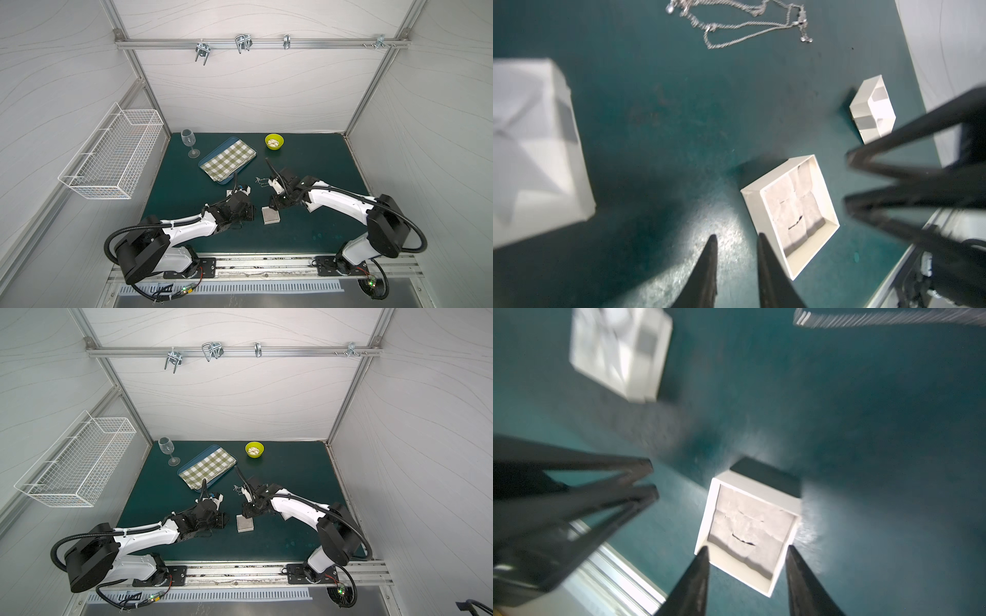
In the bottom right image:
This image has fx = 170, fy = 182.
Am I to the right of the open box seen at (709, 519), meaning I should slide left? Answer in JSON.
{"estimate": true}

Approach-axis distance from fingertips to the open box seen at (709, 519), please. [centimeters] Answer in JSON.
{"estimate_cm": 5.6}

